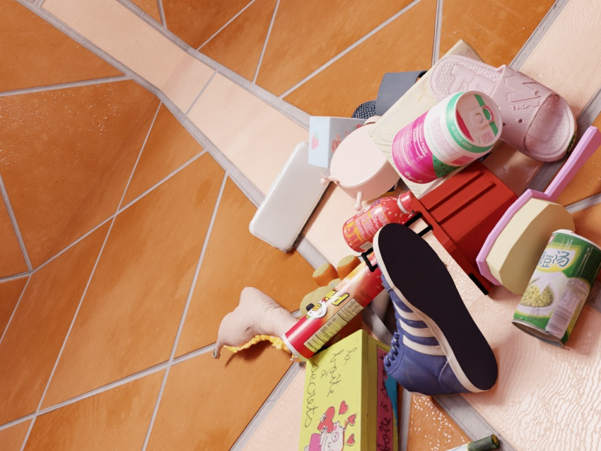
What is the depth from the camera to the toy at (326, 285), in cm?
101.3
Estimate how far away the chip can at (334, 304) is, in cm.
93.0
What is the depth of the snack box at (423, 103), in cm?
99.5
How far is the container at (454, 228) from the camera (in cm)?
86.5
